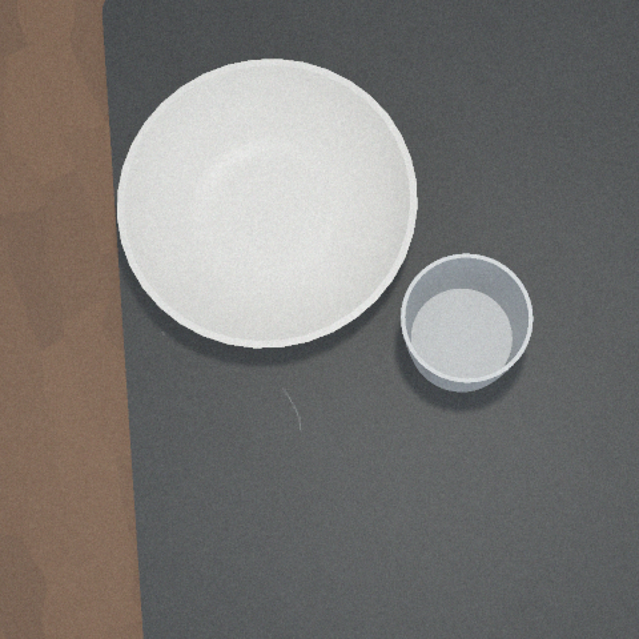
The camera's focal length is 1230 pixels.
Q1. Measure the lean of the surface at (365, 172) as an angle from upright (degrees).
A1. 51°

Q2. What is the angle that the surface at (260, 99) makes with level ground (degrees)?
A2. 47°

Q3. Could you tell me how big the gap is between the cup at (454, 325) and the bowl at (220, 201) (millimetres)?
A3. 10 millimetres

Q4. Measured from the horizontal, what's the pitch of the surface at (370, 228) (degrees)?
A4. 38°

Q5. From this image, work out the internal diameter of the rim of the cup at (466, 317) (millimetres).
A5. 50 millimetres

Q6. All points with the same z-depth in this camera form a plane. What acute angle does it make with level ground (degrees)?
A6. 12°

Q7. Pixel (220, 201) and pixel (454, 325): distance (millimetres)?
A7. 119 millimetres

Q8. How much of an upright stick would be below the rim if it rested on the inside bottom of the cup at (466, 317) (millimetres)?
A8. 43 millimetres

